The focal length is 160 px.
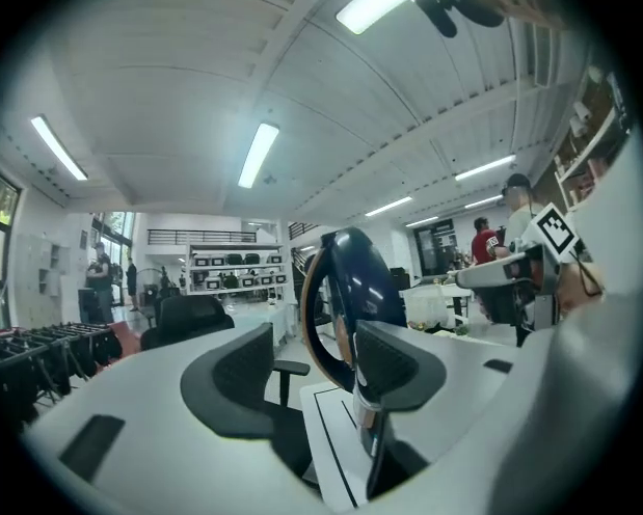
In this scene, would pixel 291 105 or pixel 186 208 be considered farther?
pixel 186 208

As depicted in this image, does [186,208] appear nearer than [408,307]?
No

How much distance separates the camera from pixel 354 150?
1.989 m

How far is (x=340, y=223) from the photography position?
4.967 m

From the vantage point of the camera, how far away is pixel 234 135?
1.353 m

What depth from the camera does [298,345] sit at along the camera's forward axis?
7.913 feet

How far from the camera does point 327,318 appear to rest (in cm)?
245.6

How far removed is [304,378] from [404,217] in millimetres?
5519

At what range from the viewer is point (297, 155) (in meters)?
1.989

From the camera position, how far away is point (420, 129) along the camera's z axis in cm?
149.4

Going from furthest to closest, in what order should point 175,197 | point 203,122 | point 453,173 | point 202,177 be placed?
point 453,173, point 175,197, point 202,177, point 203,122

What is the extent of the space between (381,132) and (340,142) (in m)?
0.582

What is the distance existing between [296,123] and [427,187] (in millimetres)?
3403

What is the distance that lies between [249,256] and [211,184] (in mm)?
1511

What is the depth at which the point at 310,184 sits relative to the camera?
2.840 m

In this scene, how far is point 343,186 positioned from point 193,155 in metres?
2.469

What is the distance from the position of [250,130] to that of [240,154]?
0.448 m

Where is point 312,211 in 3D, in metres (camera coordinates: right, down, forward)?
(-0.255, -1.275, 4.181)

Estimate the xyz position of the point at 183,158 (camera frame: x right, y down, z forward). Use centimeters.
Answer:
(-186.9, -132.2, 144.4)

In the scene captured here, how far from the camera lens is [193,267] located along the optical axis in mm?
2231

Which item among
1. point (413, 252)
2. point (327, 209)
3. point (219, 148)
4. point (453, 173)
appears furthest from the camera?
point (413, 252)

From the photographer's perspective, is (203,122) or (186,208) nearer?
(203,122)

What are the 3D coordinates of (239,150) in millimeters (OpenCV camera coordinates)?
(-1077, -1408, 1646)
